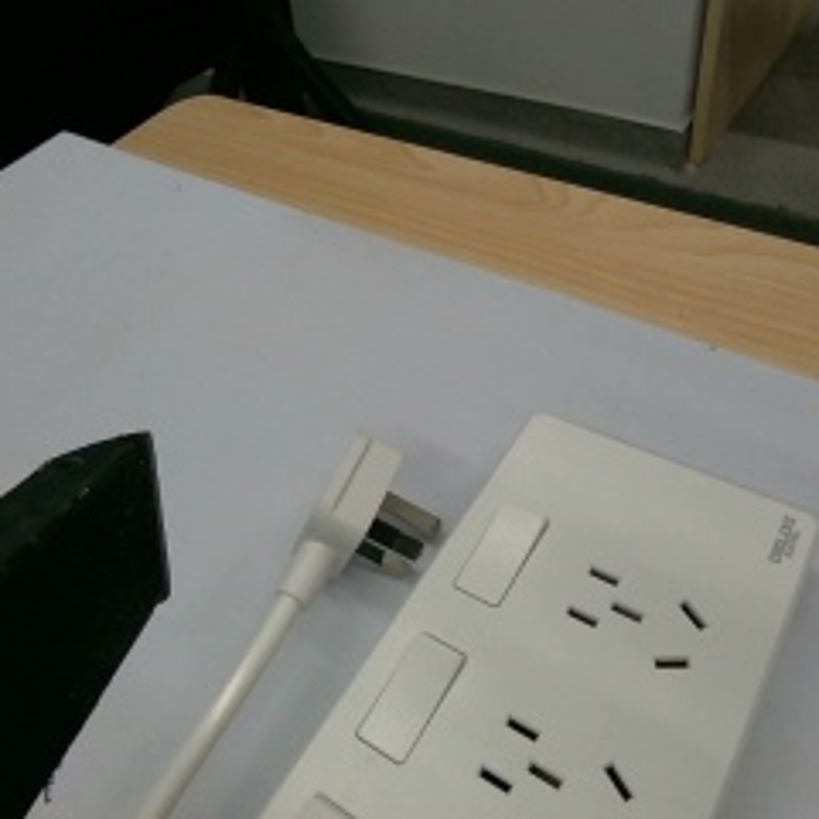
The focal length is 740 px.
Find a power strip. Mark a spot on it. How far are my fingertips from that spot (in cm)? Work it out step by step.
Where the fingertips would meet: at (494, 452), depth ~ 11.2 cm
Power strip: at (554, 691), depth ~ 17.5 cm
Ahead = object depth - fingertip depth = 17.5 - 11.2 = 6.3 cm
Right of the fingertips ~ 1.9 cm
Down from the fingertips ~ 6.0 cm
Distance = sqrt(ahead**2 + right**2 + down**2) = sqrt(6.3**2 + 1.9**2 + 6.0**2) = 8.9 cm
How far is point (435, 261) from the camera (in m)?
0.324
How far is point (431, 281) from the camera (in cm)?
31.6
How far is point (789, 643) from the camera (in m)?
0.200
